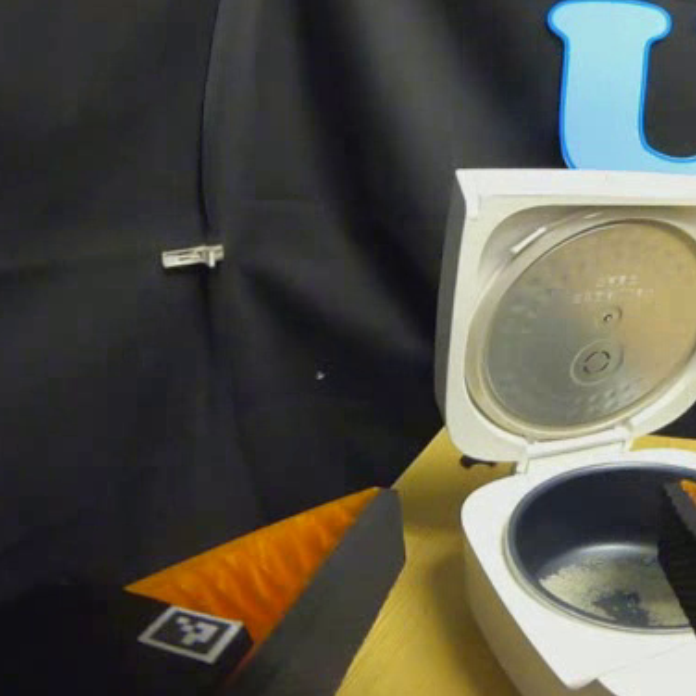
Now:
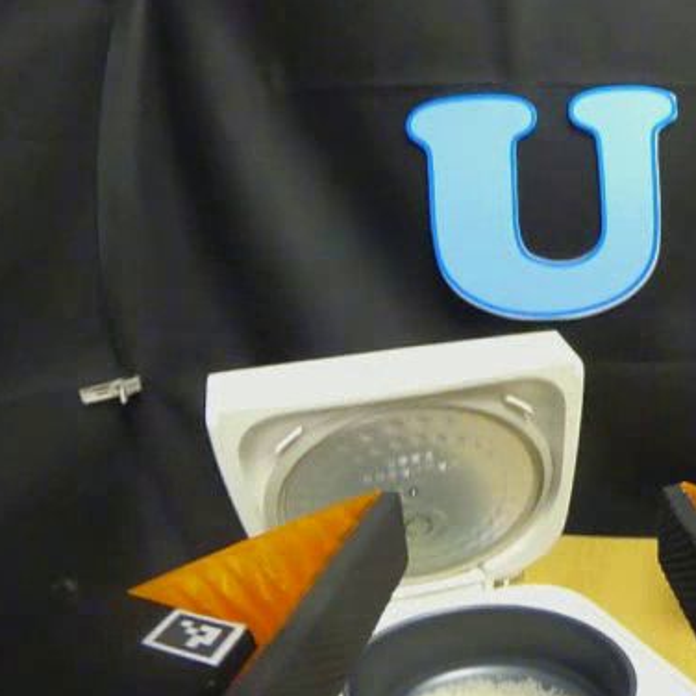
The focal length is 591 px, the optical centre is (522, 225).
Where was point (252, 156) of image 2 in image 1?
[387, 33]
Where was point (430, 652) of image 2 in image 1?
[568, 520]
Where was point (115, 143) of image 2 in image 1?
[235, 11]
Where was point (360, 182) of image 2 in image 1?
[492, 65]
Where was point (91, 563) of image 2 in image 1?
[135, 446]
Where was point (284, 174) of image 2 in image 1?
[418, 53]
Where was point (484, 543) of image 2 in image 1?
[641, 391]
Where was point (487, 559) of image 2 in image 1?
[635, 413]
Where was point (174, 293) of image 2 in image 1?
[273, 161]
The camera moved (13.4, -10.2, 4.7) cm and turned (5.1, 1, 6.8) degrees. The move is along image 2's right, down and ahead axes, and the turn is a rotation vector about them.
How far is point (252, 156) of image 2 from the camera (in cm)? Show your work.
Match in image 1: (387, 33)
Lens distortion: too large to triangulate
Depth ≈ 73.6 cm
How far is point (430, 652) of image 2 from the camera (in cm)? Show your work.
Match in image 1: (568, 520)
Lens distortion: too large to triangulate
Depth ≈ 35.2 cm
